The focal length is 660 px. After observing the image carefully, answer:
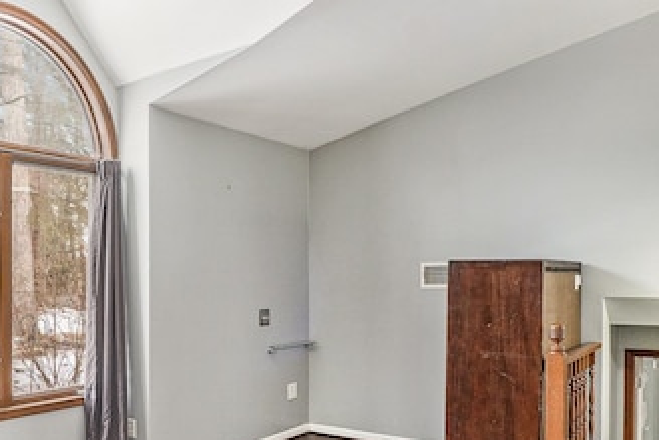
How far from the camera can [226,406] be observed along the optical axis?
193 inches

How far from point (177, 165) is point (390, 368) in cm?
252

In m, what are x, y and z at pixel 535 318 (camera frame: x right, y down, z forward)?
(1.17, 0.59, 4.06)

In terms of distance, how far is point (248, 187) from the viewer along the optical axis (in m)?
5.32

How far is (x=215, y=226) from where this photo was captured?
16.2 ft

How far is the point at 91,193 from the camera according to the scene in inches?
168

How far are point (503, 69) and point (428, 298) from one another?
1837 millimetres

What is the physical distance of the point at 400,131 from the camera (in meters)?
5.79

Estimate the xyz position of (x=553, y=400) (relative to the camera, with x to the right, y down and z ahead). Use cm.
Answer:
(126, 105, 397)

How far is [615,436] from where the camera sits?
5.39 meters

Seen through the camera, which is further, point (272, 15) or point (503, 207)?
point (503, 207)

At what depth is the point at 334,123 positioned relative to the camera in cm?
561

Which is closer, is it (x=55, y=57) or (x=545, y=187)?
(x=55, y=57)

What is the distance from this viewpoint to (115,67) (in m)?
4.34

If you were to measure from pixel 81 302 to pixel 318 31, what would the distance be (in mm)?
2256

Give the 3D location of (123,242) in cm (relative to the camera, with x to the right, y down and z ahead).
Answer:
(-140, 15, 434)

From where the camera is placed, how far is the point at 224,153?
507 centimetres

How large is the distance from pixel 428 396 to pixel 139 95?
328 cm

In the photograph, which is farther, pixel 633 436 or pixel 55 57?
pixel 633 436

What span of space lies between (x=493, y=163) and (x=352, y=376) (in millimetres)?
2105

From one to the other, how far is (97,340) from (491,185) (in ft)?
10.6
